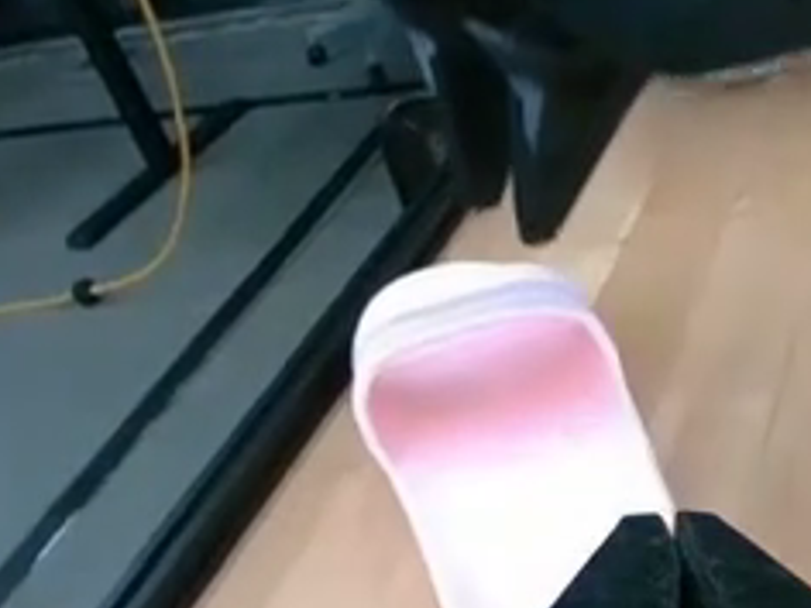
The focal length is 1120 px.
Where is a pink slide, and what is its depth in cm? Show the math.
Pixel: (496, 410)
Endpoints: (400, 497), (631, 398)
Apparent span = sqrt((631 - 400)^2 + (497 - 398)^2) = 251 px
Physical span: about 9.4 cm
Distance from the camera = focal length * physical span / apparent span = 1120 * 9.4 / 251 = 41.9 cm
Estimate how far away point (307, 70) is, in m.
3.50
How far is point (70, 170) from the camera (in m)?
3.38
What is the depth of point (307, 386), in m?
0.48
